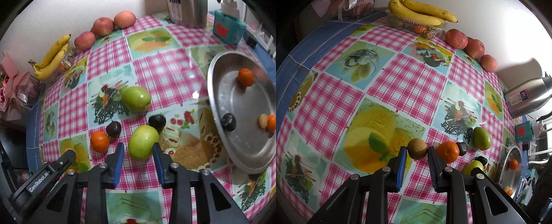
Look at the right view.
> Checking: how far is pixel (x=411, y=204) from my camera right now? (in centimeters)
13.8 cm
> camera to the small brown fruit near (x=417, y=149) distance pls
(in centimeters)
11.7 cm
> depth of pixel (x=409, y=39)
(in centimeters)
22.2 cm
